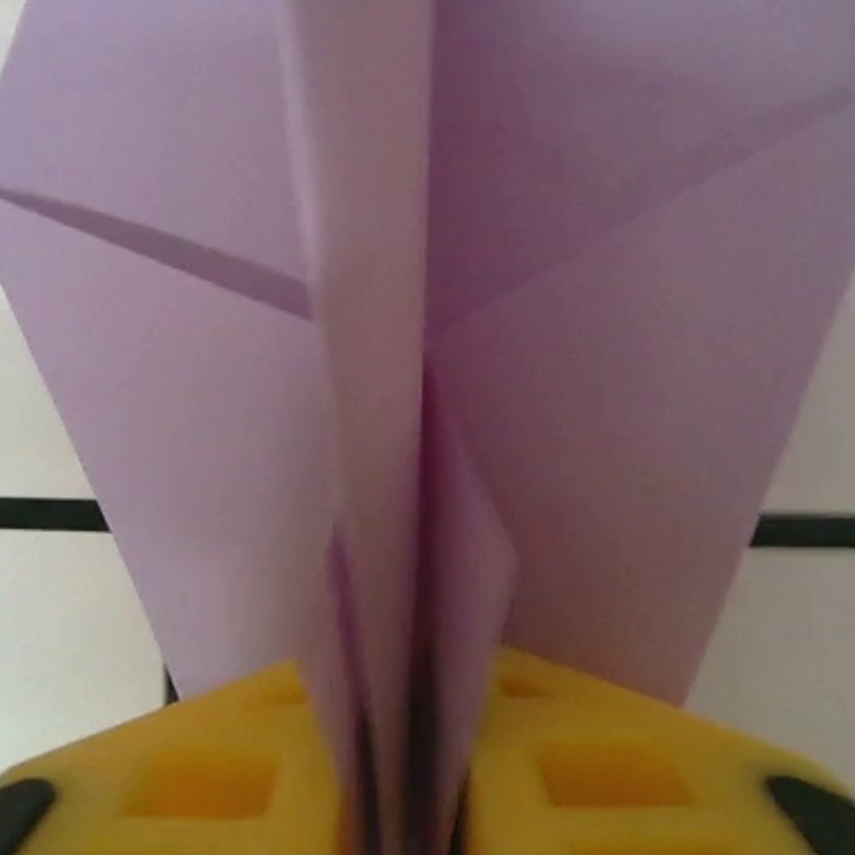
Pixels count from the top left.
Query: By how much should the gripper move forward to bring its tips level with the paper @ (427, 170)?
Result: Roughly 3.0 cm.
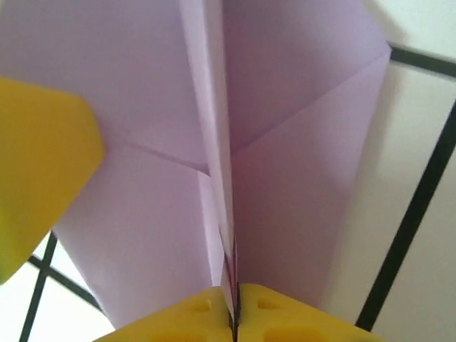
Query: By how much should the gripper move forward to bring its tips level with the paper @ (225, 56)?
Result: Roughly 4.0 cm.
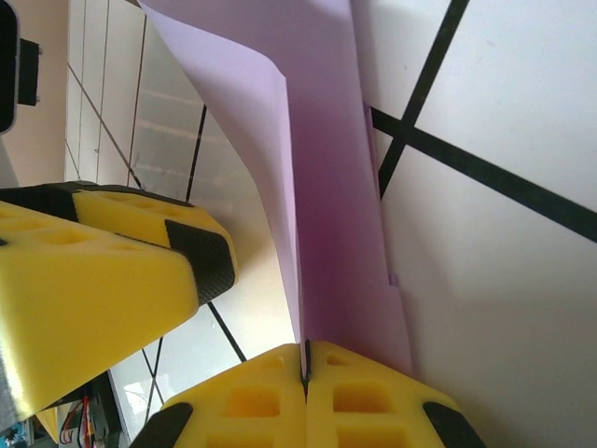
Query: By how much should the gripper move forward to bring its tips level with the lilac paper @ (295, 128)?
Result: Roughly 3.4 cm.
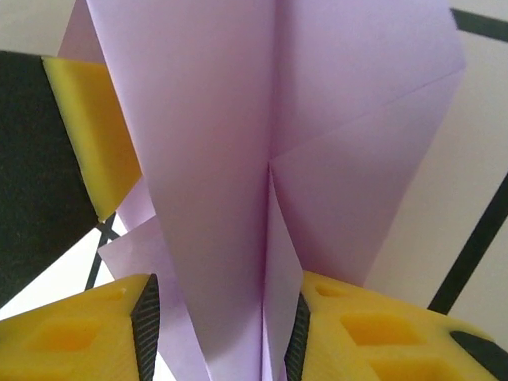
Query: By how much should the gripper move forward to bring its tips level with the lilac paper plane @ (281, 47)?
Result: Roughly 2.8 cm.
